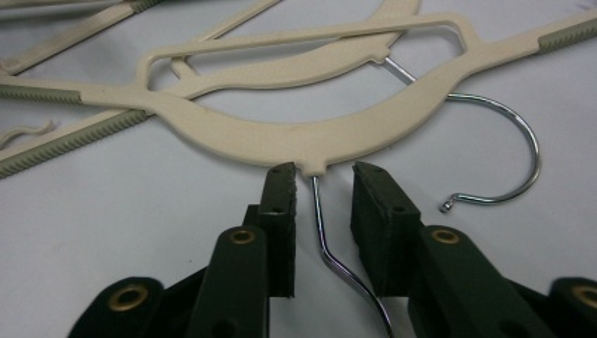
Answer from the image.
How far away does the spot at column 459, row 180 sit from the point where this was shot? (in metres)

~0.111 metres

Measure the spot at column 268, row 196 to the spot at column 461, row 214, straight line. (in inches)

~2.8 inches

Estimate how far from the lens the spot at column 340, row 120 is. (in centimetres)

~11.9 centimetres

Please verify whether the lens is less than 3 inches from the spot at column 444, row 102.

nope

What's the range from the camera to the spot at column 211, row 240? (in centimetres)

~11.0 centimetres

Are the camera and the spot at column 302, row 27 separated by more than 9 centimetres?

yep

